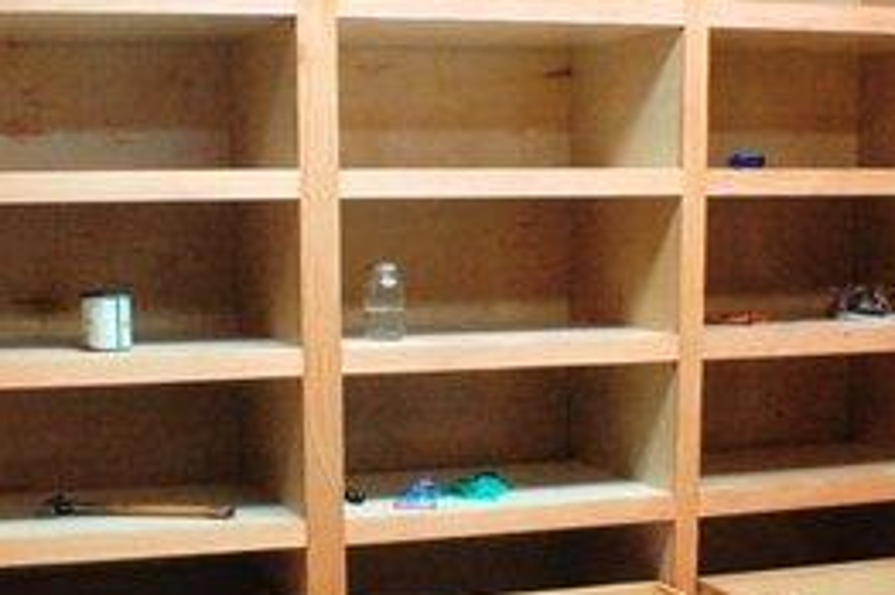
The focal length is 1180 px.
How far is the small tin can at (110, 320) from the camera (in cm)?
211.3
